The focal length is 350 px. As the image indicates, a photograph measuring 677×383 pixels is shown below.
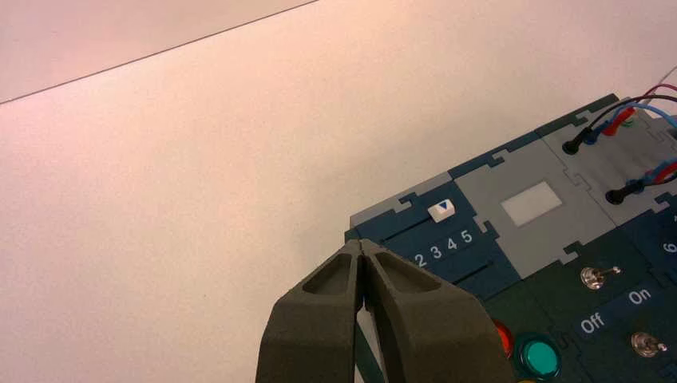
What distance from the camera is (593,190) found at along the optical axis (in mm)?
302

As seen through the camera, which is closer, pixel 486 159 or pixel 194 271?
pixel 486 159

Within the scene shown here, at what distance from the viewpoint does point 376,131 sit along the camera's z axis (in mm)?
434

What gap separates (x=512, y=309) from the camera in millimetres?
264

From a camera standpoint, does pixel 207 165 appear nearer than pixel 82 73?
Yes

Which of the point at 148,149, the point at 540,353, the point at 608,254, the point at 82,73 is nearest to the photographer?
the point at 540,353

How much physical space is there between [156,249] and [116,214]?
72 millimetres

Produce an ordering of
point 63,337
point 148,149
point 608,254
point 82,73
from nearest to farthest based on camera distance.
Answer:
1. point 608,254
2. point 63,337
3. point 148,149
4. point 82,73

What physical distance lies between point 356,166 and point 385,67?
15.8 centimetres

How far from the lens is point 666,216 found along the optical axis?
29.0cm

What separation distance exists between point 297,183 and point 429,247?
185 mm

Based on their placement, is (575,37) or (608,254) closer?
(608,254)

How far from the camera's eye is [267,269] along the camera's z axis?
371 millimetres

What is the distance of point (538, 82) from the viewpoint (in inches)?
17.91

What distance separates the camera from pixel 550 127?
329 millimetres

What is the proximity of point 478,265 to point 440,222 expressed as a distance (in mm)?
46

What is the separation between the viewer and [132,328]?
35.2 centimetres

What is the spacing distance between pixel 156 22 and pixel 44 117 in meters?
0.20

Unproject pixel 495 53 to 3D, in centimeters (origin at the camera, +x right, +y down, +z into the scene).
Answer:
(21.9, -19.3, 47.7)

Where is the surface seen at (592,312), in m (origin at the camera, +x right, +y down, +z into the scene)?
(0.196, 0.092, 0.262)

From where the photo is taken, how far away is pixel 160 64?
1.613 ft

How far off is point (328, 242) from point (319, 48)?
0.28 meters

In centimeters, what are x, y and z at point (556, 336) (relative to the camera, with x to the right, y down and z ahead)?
(16.4, 10.8, 25.6)
